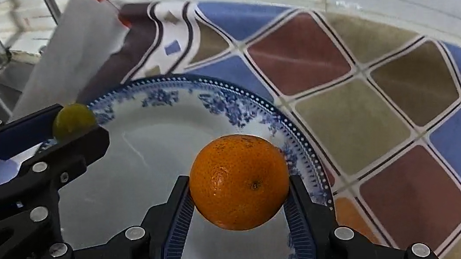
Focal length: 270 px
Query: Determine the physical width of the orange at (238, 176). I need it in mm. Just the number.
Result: 39
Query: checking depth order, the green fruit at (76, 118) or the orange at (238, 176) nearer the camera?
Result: orange
